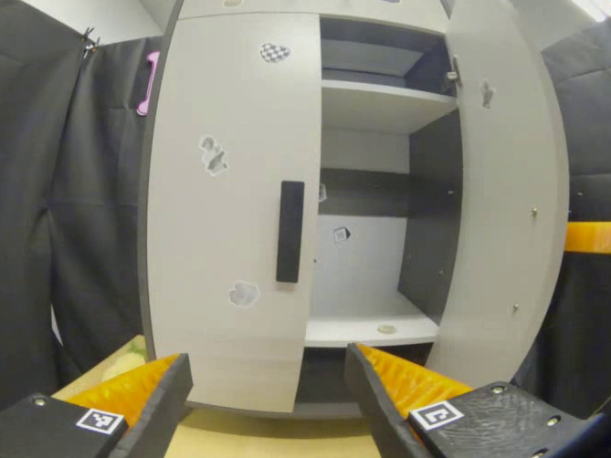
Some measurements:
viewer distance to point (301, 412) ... 48 cm
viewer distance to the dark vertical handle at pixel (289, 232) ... 37 cm
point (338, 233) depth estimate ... 70 cm
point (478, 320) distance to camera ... 35 cm
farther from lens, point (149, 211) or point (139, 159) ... point (139, 159)
